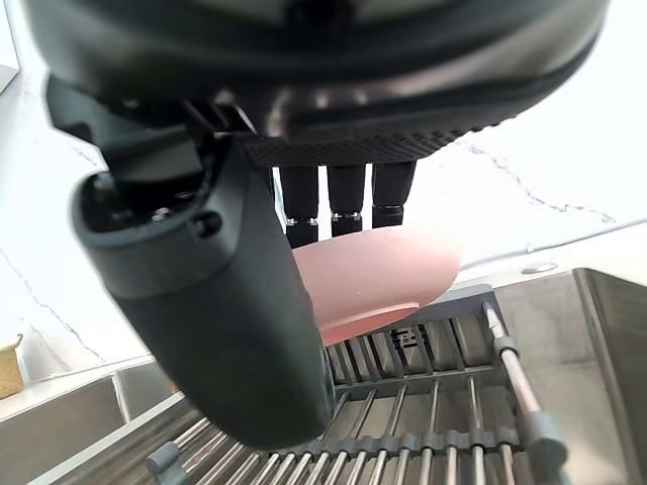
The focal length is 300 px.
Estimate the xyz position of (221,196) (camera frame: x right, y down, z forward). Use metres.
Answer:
(-0.018, -0.009, 0.050)

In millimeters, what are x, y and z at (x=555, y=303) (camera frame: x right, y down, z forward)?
(172, 41, 229)

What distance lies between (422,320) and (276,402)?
0.702 feet

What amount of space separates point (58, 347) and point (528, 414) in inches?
41.20

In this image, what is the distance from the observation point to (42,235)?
761 millimetres

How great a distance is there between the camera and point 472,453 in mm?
149

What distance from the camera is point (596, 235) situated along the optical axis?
345 millimetres

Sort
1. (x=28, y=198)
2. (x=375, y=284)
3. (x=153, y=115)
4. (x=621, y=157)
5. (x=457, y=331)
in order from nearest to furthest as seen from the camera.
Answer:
1. (x=153, y=115)
2. (x=375, y=284)
3. (x=457, y=331)
4. (x=621, y=157)
5. (x=28, y=198)

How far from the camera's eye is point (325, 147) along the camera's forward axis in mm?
77

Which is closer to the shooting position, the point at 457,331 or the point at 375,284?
the point at 375,284

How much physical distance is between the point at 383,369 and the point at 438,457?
0.410 feet

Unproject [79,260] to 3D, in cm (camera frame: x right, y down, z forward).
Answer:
(-58.7, 2.7, 71.5)

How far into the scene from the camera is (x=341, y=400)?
277mm

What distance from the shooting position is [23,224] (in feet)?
2.60

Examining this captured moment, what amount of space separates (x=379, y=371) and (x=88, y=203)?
0.27 metres

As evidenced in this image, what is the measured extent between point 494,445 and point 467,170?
0.33 m

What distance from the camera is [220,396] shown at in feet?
0.20

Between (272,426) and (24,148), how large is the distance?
1.07m

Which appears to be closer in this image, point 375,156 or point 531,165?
point 375,156

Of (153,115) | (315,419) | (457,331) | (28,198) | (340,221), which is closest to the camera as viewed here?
(153,115)

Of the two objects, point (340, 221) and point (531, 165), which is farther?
point (531, 165)

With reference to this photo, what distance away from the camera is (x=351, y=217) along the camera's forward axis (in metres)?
0.15

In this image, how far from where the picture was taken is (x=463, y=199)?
0.40 metres
